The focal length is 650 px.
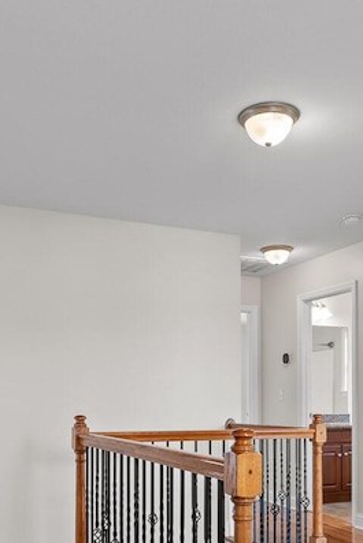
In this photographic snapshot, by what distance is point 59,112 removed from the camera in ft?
10.5

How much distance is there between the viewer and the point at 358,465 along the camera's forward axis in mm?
5293

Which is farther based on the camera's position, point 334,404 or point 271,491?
point 334,404

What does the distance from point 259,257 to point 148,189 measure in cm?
206

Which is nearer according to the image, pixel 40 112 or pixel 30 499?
pixel 40 112

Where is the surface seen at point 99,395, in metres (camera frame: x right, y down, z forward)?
(-0.58, 0.89, 4.53)

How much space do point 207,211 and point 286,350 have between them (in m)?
2.38

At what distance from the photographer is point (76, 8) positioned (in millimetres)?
2425

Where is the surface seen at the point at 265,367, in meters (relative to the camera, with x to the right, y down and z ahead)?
(0.89, 1.04, 6.88)

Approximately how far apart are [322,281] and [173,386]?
200 centimetres

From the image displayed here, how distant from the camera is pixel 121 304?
4757 millimetres

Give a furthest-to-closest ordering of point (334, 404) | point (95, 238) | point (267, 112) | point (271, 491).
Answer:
point (334, 404) → point (95, 238) → point (271, 491) → point (267, 112)

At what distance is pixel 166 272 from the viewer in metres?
4.98

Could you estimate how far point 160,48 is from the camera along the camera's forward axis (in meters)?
2.67

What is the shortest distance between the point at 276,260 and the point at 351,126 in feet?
7.48

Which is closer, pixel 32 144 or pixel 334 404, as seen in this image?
pixel 32 144

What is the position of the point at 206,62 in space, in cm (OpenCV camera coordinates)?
(10, -80, 278)

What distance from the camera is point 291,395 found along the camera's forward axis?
6.41 m

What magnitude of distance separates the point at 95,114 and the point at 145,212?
5.02 feet

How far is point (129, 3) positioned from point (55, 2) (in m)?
0.25

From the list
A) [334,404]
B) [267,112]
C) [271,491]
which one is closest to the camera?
[267,112]

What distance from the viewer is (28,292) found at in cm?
445

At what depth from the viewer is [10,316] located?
4.35 meters
